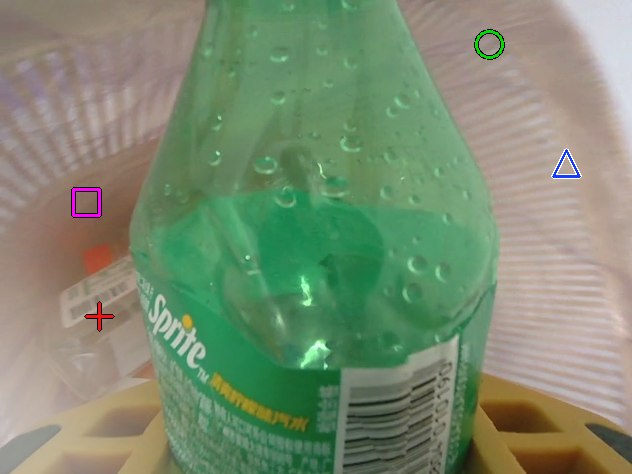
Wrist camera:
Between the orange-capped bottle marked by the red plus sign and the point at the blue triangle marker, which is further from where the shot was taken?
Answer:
orange-capped bottle marked by the red plus sign
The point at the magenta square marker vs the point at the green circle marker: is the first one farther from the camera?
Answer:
Yes
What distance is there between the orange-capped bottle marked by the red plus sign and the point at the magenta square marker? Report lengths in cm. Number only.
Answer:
5.8
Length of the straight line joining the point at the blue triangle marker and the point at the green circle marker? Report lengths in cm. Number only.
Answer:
6.1
